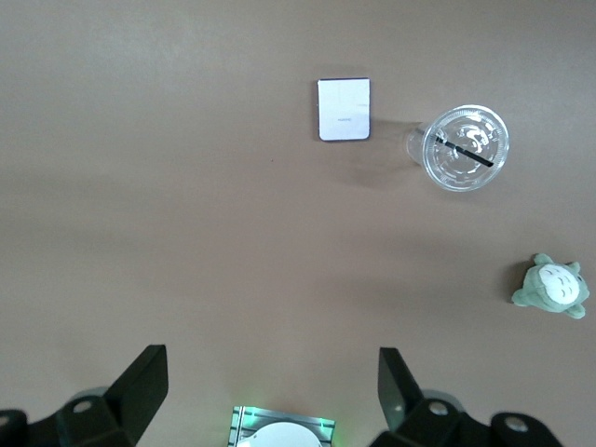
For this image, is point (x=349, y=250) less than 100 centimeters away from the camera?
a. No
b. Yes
b
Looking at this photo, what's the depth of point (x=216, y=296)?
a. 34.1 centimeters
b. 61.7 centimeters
b
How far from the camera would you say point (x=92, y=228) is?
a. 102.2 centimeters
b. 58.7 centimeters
b
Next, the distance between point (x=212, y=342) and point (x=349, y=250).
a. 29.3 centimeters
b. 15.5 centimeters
a
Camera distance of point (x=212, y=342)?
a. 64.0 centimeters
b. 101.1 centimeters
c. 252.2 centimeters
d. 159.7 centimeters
a
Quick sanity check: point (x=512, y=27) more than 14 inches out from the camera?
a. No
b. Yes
b
